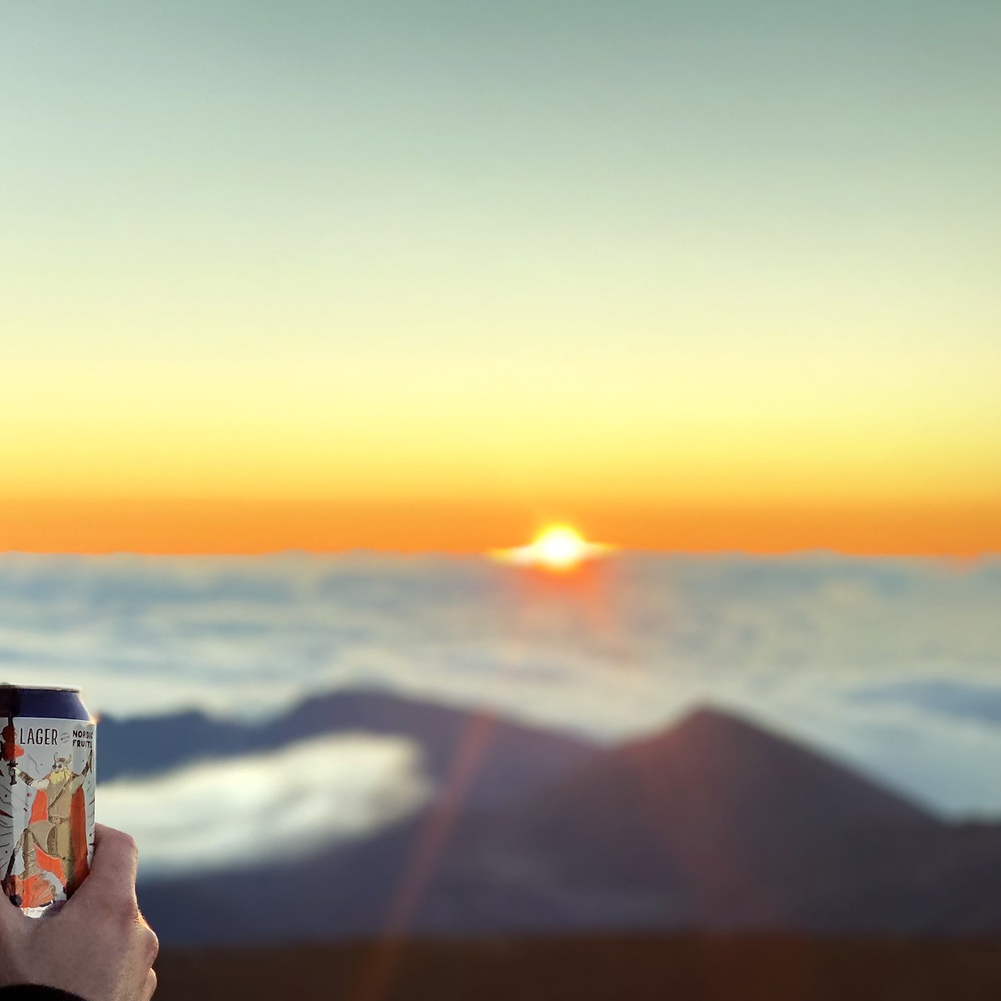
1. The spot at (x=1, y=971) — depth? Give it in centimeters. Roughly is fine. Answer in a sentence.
The depth is 115 centimetres.
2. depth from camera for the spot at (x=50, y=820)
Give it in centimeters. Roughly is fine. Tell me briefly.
121 centimetres.
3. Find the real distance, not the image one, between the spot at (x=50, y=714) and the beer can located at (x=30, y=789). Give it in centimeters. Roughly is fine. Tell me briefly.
5 centimetres or so.
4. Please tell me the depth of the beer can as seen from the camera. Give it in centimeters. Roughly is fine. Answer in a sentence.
Its depth is about 121 centimetres.
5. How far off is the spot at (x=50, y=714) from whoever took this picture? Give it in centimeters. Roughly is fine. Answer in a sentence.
It's about 124 centimetres away.
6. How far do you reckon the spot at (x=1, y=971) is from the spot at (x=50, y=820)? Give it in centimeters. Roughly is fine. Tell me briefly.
Roughly 10 centimetres in a straight line.
